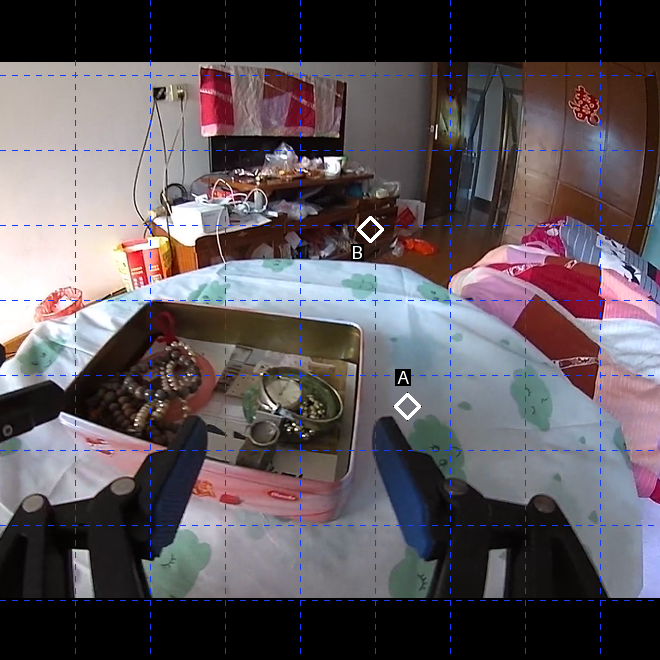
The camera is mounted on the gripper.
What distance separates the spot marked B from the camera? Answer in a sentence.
I'd estimate 192.9 centimeters.
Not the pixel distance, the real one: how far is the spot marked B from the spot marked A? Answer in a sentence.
That's roughly 181.4 centimeters.
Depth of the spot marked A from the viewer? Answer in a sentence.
Its depth is about 25.5 centimeters.
